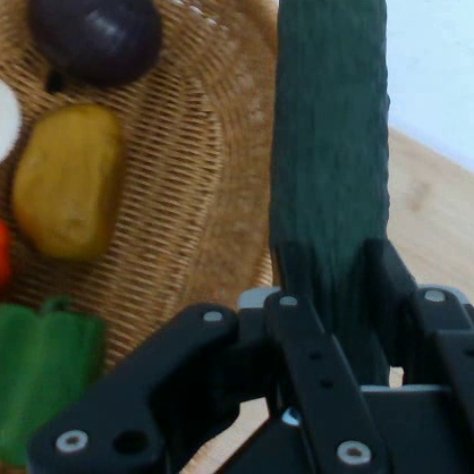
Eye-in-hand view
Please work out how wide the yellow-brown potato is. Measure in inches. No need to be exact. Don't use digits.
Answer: Two inches
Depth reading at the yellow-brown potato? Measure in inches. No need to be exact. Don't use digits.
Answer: Fifteen inches
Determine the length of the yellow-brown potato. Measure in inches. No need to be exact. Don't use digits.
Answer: Three inches
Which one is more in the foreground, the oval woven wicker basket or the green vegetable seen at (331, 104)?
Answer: The green vegetable
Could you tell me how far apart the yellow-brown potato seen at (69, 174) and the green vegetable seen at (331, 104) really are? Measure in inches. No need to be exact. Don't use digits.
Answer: Eight inches
